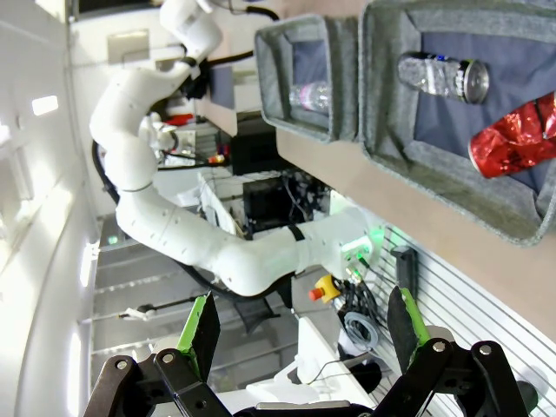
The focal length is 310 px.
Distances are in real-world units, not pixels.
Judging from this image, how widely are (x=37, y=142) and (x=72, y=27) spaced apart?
192.0 centimetres

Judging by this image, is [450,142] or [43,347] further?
[43,347]

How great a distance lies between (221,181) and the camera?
3.007 m

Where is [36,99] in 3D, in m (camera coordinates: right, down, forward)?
(-2.890, -1.388, 2.835)

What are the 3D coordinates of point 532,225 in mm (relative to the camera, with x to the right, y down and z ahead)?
(264, 10, 256)

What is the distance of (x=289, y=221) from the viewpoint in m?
3.170

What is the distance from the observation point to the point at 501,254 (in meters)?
0.321

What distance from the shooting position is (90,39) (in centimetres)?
353.0

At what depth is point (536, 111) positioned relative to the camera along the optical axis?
0.676 feet

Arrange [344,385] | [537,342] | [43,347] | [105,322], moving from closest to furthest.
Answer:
[537,342]
[344,385]
[43,347]
[105,322]

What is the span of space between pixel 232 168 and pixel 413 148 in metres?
1.483

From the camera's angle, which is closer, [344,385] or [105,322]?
[344,385]

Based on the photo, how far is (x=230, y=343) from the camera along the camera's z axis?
10.336ft

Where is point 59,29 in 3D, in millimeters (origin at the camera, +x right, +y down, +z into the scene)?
(-3422, -2924, 3502)

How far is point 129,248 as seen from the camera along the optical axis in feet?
14.160

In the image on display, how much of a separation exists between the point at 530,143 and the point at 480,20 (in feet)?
0.515

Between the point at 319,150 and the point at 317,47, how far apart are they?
0.224 meters

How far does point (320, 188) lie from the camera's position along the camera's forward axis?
2.563m

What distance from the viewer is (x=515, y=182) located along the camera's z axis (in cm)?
28.3

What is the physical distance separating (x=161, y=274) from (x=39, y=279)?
1.742 metres

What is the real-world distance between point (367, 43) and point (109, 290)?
4205 millimetres

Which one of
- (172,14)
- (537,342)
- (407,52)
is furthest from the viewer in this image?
(172,14)

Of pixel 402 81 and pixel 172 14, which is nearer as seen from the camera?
pixel 402 81
